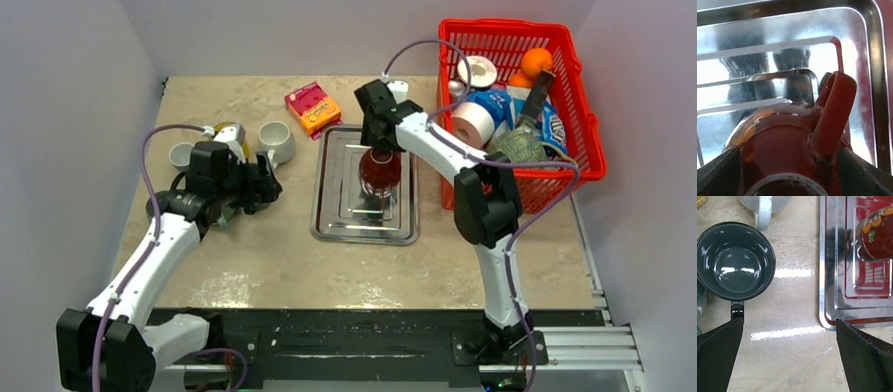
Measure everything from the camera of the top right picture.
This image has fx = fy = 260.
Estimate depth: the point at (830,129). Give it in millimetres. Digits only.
133
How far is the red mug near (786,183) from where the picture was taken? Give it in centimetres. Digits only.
13.3
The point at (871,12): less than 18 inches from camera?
yep
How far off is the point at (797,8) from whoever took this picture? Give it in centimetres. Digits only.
20.7
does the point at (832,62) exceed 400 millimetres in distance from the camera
nope
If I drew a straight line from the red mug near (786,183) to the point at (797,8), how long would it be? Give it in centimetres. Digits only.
13.7
